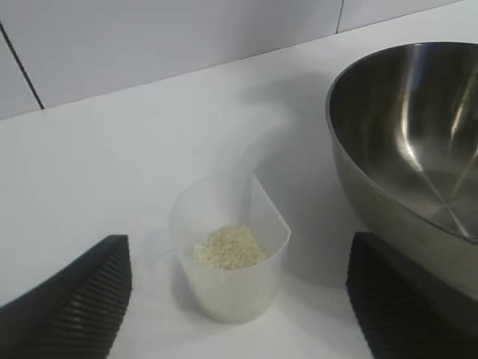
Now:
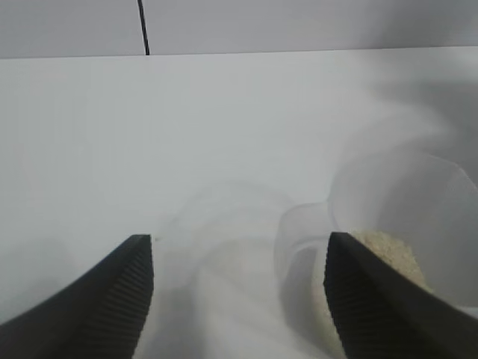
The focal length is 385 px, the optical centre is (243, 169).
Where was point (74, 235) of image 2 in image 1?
[7, 288]
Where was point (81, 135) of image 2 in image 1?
out of view
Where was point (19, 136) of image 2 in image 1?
out of view
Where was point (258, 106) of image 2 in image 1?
[141, 139]
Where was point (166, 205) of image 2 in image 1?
[78, 243]
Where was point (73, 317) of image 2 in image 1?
on the gripper
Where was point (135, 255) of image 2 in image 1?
on the gripper
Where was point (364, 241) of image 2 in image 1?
[220, 232]
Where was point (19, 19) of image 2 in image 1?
out of view
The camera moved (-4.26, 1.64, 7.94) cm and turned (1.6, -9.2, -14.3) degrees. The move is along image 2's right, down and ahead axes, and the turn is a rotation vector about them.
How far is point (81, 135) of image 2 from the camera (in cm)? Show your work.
Match in image 1: out of view, so can't triangulate
Depth by eye: about 28.5 cm
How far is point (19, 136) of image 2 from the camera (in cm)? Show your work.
Match in image 1: out of view, so can't triangulate
Depth by eye: about 28.4 cm
